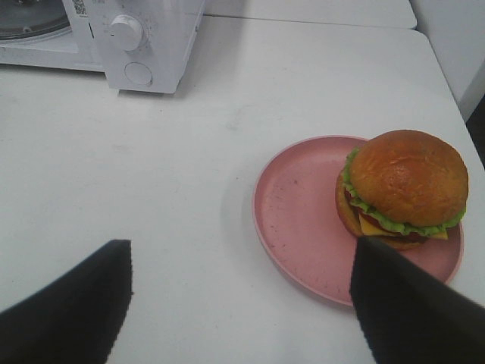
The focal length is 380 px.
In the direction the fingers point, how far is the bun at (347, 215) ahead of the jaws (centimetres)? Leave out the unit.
24.1
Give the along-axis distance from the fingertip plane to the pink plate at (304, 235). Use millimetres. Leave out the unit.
243
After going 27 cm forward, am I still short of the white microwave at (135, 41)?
yep
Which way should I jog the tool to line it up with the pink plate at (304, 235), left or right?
right
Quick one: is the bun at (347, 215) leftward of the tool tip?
nope
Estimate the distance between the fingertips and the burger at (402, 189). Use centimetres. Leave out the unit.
26.4
